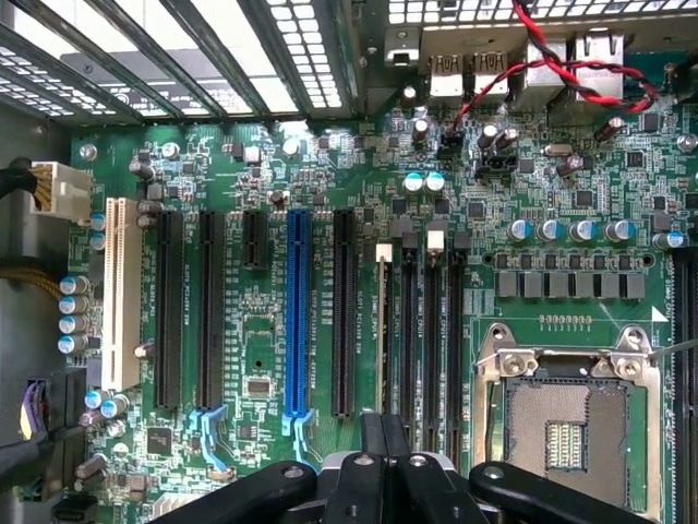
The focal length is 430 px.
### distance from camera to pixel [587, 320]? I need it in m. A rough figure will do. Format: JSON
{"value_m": 0.18}

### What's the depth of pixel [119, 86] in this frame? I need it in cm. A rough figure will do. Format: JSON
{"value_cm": 18}

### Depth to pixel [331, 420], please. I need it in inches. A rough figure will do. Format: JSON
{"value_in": 8}

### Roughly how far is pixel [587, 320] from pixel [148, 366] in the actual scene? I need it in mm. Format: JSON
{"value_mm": 200}

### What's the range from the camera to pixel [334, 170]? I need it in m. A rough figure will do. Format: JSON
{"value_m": 0.20}

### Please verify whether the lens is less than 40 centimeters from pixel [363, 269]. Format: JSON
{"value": true}

